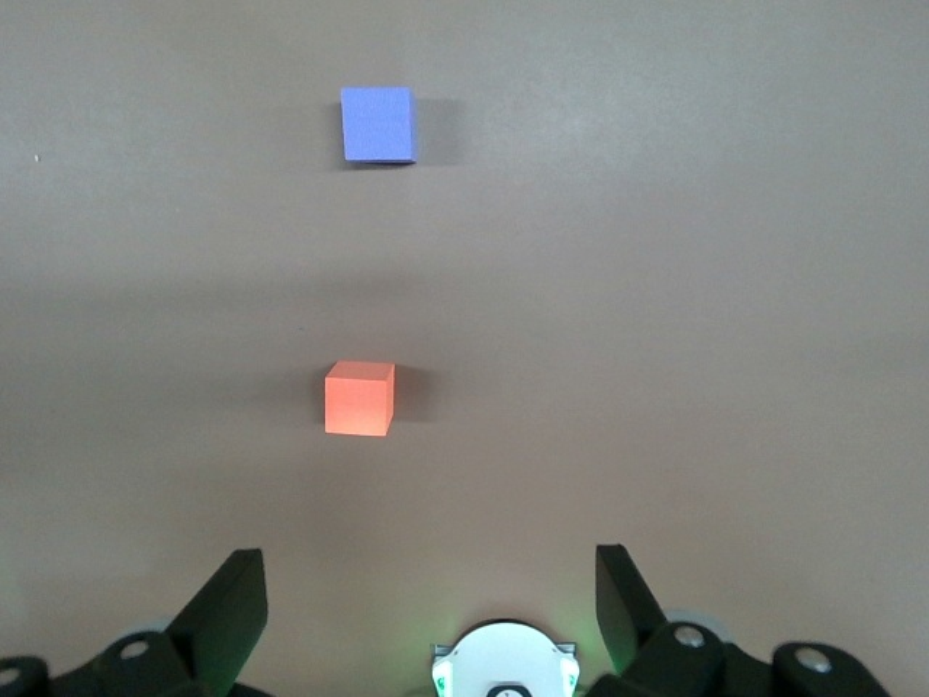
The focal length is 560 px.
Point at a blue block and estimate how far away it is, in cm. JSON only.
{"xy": [379, 115], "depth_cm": 48.6}
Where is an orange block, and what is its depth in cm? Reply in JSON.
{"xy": [359, 388], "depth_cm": 56.0}
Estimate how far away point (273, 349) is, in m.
0.613
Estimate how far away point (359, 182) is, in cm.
56.2
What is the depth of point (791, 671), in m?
0.092
